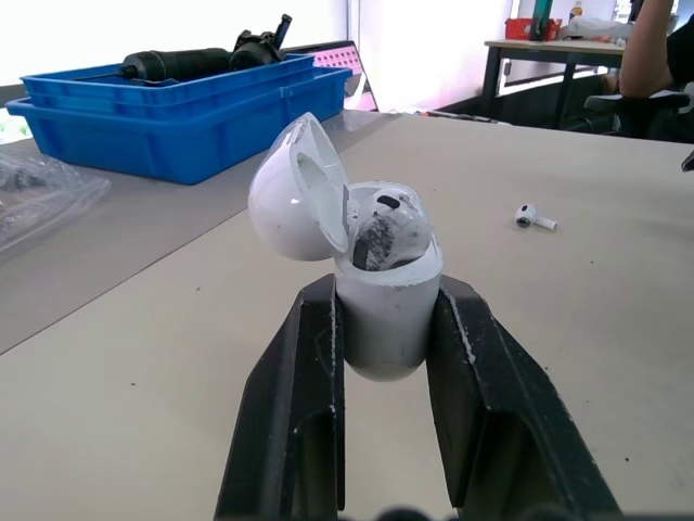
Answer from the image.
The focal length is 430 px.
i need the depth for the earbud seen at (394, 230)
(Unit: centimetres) Around 7.6 centimetres.
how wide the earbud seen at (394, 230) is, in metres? Around 0.014 metres.
